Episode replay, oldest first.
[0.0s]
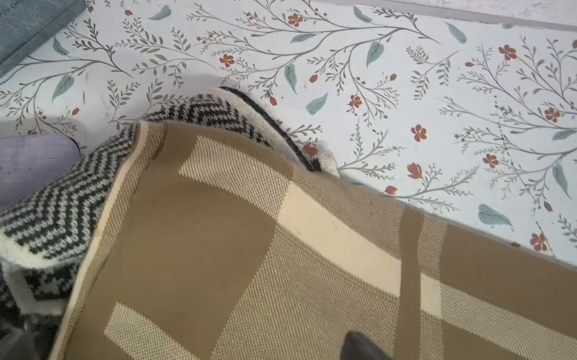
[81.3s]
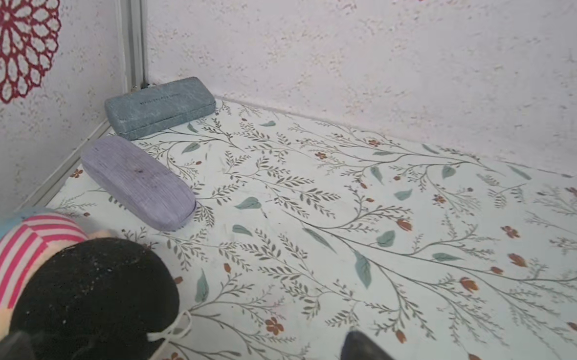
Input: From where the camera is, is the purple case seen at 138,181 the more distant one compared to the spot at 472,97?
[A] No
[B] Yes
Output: [A]
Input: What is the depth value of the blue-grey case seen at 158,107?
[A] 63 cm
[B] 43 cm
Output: [B]
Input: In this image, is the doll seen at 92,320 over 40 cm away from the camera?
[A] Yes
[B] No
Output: [B]
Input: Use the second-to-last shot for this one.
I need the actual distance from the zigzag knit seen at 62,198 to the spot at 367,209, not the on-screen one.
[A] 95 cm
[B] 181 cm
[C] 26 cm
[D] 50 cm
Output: [C]
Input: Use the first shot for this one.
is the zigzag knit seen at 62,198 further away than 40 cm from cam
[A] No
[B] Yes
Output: [A]
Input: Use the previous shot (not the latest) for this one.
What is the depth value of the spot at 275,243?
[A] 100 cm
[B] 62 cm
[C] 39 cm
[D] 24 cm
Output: [D]
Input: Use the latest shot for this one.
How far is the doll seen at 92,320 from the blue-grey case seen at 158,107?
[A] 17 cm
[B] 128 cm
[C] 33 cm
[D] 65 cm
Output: [C]
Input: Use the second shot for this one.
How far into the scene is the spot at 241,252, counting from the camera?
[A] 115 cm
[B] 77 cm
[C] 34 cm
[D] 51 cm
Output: [C]
